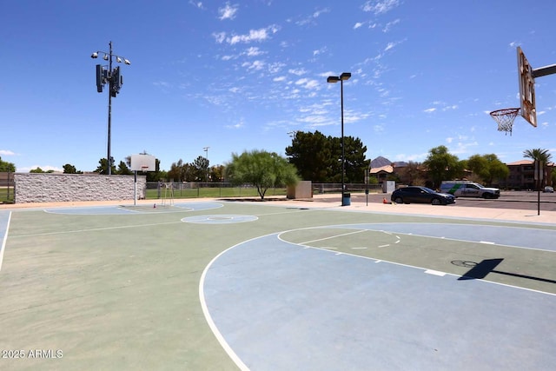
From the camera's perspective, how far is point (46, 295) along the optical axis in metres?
5.12

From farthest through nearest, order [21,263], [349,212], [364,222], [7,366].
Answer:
[349,212] > [364,222] > [21,263] > [7,366]

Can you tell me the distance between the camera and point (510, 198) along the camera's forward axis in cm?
3634

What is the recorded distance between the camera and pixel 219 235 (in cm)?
1123

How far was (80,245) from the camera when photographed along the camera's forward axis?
30.5 feet

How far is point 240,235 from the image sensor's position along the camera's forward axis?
11227 mm

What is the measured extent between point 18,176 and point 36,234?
2037 centimetres

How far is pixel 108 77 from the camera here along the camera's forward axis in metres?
32.9

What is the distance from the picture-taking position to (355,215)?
18922 mm

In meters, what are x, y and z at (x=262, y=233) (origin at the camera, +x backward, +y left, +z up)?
(-11.67, 0.58, -1.81)

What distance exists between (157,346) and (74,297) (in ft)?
8.14

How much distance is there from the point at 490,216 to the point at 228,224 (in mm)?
14604

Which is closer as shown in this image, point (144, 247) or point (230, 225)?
point (144, 247)

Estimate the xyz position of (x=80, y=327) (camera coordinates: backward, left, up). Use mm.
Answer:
(-3980, 2557, -1844)

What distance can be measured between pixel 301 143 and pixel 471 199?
33758 mm

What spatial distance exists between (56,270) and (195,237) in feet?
14.8

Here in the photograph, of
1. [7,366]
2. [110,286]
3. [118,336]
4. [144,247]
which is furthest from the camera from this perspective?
[144,247]

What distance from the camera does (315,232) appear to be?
12.0 metres

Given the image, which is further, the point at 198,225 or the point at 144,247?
the point at 198,225

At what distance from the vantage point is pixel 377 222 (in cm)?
1502

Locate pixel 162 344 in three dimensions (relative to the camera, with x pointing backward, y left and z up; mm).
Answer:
(-3586, 1342, -1853)

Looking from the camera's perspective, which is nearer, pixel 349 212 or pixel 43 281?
pixel 43 281

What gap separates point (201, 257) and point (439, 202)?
24.4 metres
